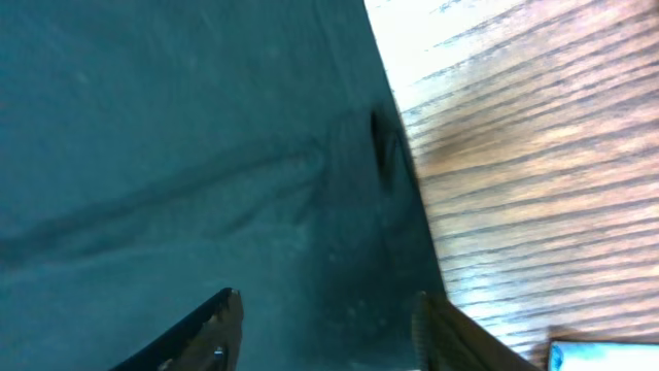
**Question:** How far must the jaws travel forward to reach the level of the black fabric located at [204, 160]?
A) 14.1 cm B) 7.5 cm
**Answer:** B

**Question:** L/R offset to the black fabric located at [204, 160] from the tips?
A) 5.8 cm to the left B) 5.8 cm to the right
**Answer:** A

